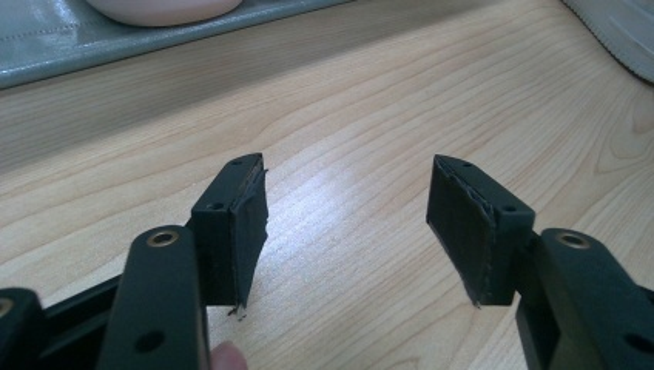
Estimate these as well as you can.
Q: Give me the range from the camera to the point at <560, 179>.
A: approx. 20.4 cm
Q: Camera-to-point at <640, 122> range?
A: approx. 25.6 cm
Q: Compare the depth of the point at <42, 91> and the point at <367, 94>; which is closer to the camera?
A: the point at <42, 91>
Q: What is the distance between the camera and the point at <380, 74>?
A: approx. 21.5 cm
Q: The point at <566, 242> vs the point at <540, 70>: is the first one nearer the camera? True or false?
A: true
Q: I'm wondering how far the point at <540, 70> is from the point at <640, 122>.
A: approx. 8.5 cm
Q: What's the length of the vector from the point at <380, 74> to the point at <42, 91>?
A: approx. 17.9 cm
